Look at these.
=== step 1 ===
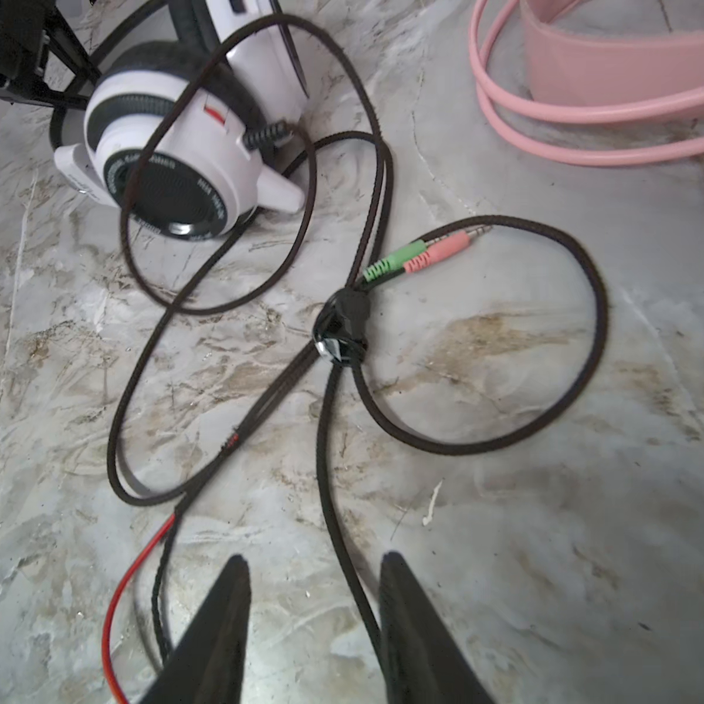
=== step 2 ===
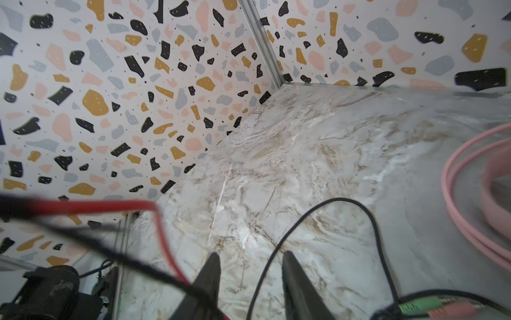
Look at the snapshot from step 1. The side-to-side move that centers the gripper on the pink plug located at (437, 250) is 6.5 cm to the right.
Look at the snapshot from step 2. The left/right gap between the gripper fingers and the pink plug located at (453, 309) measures 18.4 cm to the right.
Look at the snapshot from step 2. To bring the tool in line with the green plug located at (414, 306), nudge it right.
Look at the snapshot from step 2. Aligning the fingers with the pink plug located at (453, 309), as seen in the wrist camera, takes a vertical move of 9.9 cm down.
